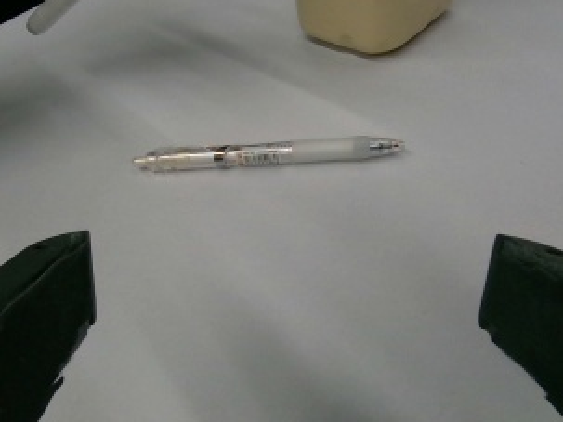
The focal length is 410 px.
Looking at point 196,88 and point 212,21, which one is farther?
point 212,21

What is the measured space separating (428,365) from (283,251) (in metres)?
0.072

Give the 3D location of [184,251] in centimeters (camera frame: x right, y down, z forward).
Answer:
(-4.7, 2.0, 19.1)

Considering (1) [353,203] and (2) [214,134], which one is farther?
(2) [214,134]

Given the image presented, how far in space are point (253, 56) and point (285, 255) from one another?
0.552 feet

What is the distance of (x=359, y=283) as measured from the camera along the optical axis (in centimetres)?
16.5

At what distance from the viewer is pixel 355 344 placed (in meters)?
0.150

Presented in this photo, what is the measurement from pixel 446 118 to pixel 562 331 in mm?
158

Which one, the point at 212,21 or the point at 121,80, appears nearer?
the point at 121,80

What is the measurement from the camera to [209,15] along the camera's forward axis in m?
0.341

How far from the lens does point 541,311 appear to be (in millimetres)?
77

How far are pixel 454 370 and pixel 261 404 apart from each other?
67 mm

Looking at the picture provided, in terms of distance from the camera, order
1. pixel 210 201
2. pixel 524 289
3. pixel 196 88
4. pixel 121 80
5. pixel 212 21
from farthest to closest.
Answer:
pixel 212 21
pixel 121 80
pixel 196 88
pixel 210 201
pixel 524 289

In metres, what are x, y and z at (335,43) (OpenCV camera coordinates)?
(0.035, -0.110, 0.269)

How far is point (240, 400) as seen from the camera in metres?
0.145

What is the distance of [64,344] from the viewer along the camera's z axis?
66mm

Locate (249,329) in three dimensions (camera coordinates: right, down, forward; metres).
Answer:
(-0.013, 0.048, 0.161)

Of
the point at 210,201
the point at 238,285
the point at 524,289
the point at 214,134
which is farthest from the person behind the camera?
the point at 214,134

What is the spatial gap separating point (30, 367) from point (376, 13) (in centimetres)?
24.0

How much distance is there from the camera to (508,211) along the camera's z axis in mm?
173

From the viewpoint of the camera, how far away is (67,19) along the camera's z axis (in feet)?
1.357

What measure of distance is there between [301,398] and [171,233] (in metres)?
0.101

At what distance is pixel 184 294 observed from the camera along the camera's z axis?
0.177 metres
